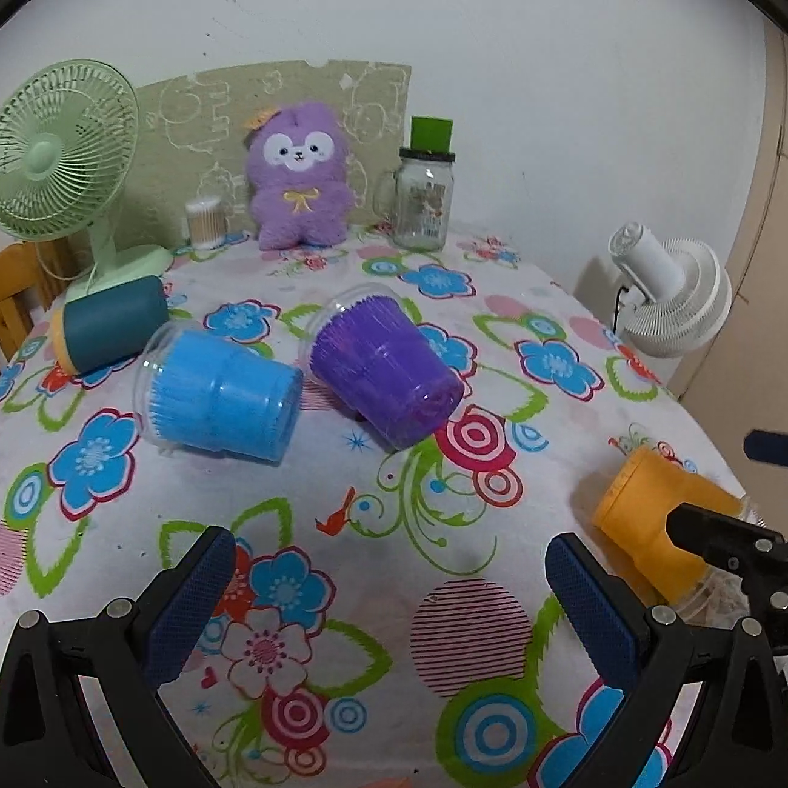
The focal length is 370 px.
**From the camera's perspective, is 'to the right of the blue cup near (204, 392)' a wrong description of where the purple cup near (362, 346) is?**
no

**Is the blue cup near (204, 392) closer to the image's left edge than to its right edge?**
yes

